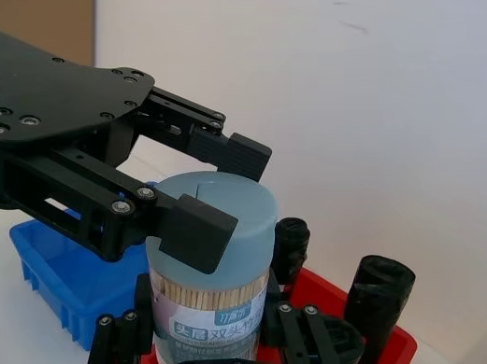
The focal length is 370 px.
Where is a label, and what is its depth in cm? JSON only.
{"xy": [207, 325], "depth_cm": 12.1}
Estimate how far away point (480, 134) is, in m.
0.375
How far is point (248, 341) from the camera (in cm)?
13.2
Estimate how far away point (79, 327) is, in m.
0.380
